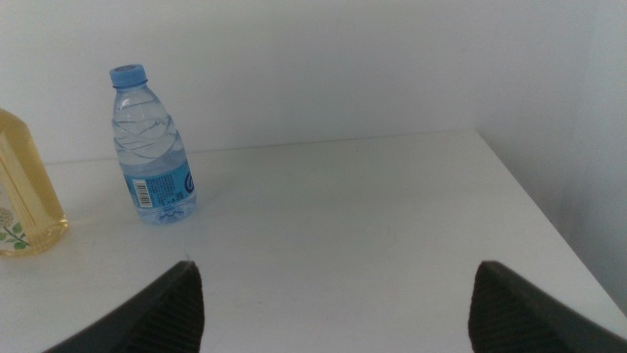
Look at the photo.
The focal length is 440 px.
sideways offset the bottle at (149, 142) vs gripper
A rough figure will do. left 170 mm
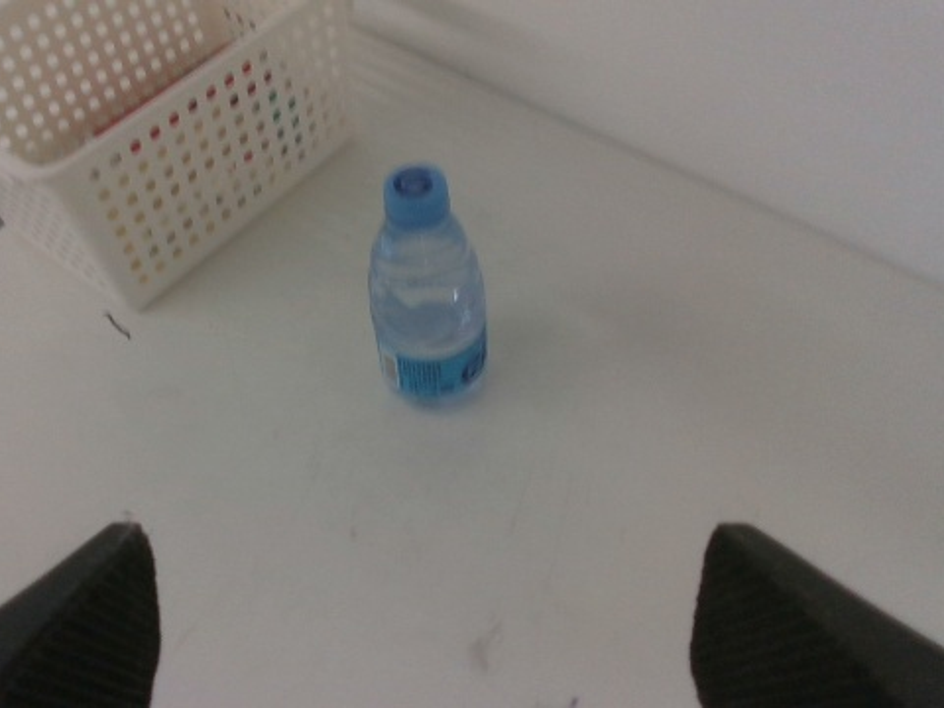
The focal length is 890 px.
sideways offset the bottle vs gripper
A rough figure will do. right 20 mm
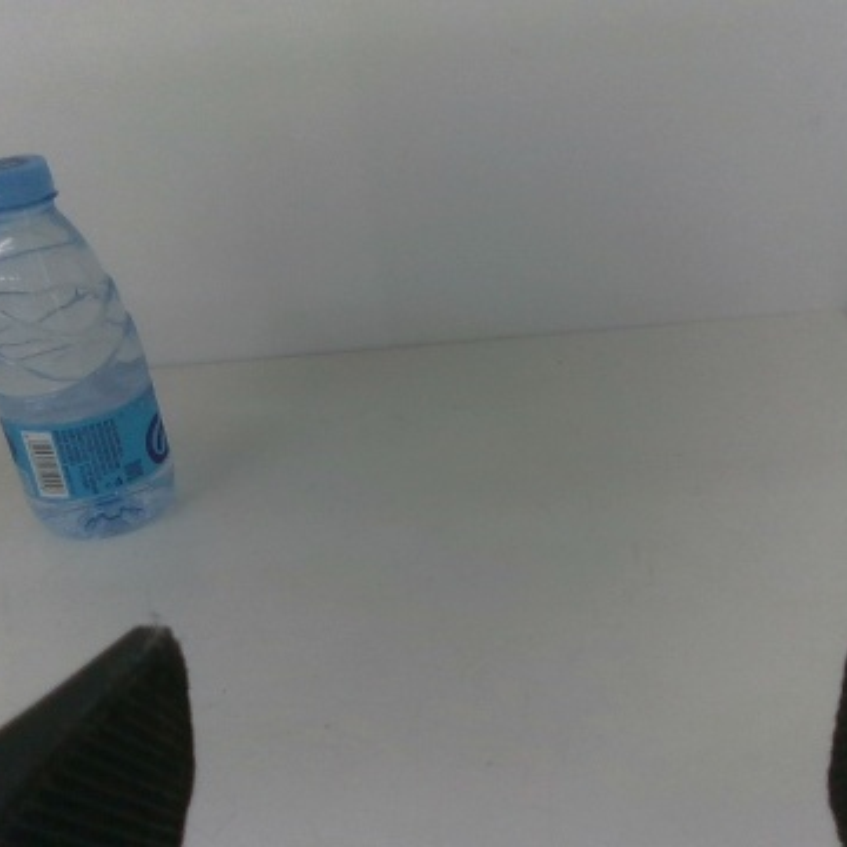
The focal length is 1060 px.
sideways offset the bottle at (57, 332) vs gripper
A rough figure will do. left 171 mm
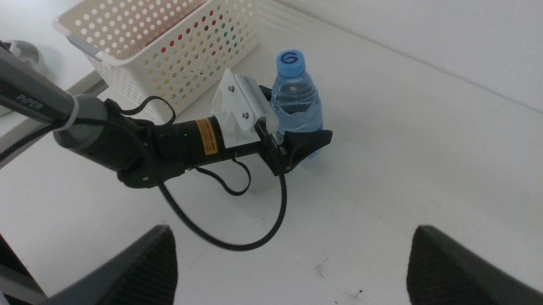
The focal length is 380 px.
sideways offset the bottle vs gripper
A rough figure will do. right 23 mm
